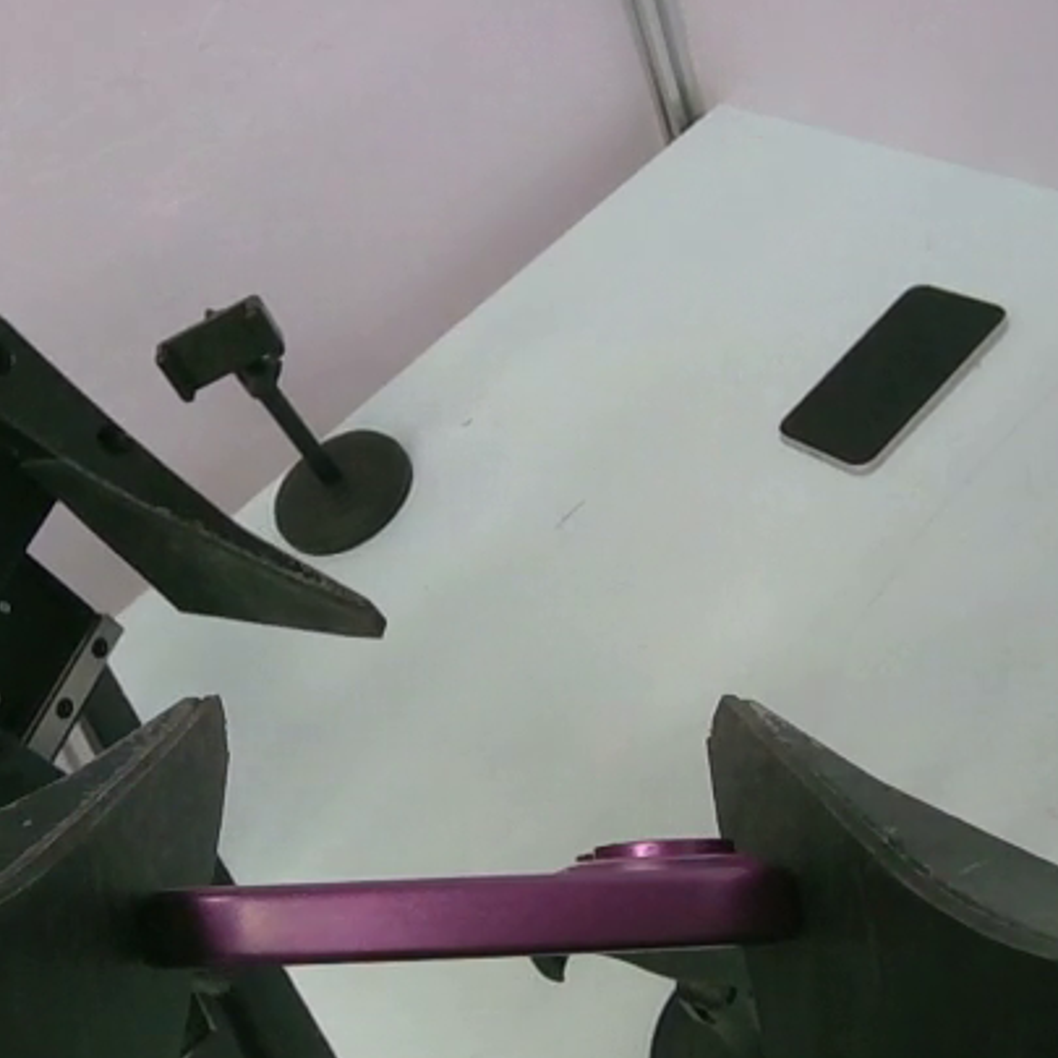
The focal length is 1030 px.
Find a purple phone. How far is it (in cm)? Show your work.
Position in the image: (419, 915)
Edges: (145, 954), (794, 883)
Size in pixels = √((794 - 145)² + (954 - 883)²) = 653 px
Actual size ≈ 7.1 cm
Depth = focal length × actual size / size in pixels = 1030 × 7.1 / 653 = 11.2 cm
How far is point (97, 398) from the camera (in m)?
0.77
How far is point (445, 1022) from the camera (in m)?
0.52
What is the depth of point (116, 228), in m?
0.72
